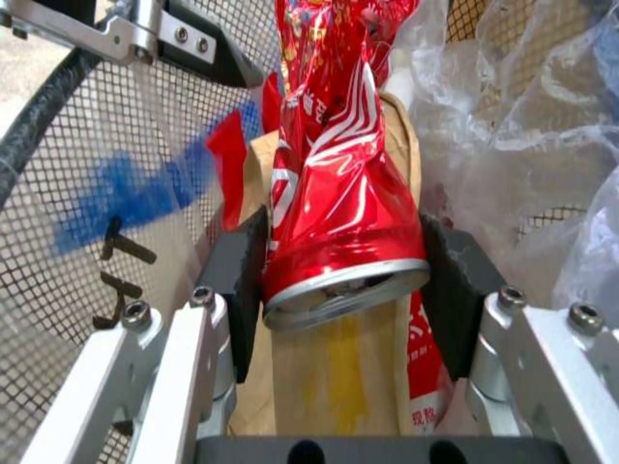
From the camera's point of view, which is nearer: the spot at (326, 120) or the spot at (222, 49)? Answer in JSON.
Answer:
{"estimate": "spot at (326, 120)"}
what is distance of the spot at (316, 102) to the camera
Measure in cm. Roughly is fine. Answer in JSON.
Answer:
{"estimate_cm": 11}
What's the depth to the spot at (172, 33) (cm)? Roughly is fine. Answer in JSON.
Answer:
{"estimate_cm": 17}
